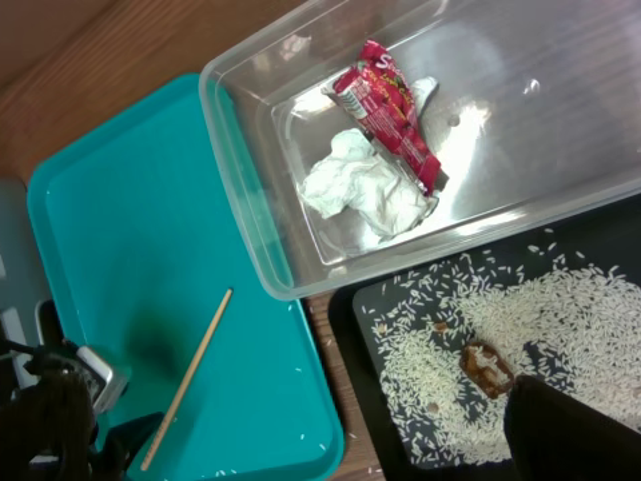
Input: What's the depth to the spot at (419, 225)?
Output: 360 mm.
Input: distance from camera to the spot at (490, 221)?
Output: 346 mm.
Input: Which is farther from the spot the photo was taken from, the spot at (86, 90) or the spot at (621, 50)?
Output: The spot at (86, 90).
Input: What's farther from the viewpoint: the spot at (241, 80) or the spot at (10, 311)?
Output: The spot at (10, 311).
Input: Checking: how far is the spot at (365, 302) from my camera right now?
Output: 386 mm.
